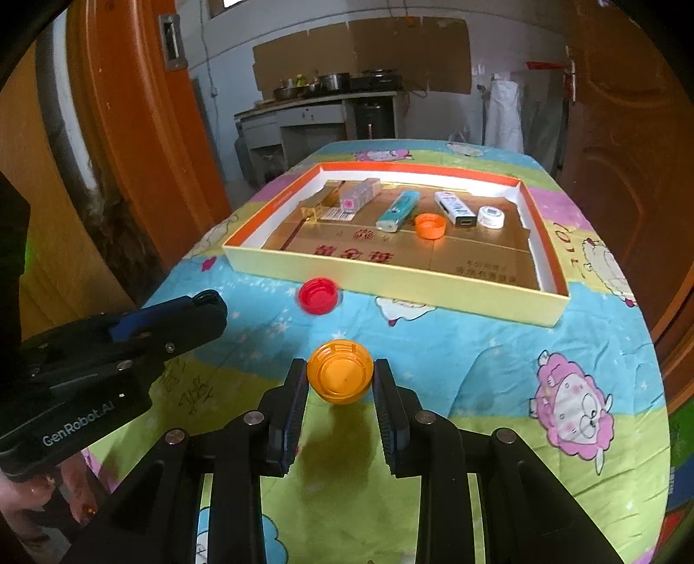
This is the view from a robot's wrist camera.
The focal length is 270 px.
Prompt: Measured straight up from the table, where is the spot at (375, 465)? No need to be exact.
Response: Roughly 0 in.

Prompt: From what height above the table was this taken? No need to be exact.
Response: Roughly 6 in.

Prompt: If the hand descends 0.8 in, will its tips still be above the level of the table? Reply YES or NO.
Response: YES.

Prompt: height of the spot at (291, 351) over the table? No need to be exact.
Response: Roughly 0 in.

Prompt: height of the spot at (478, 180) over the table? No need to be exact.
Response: Roughly 1 in.

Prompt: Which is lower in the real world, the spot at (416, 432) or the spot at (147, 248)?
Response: The spot at (147, 248).

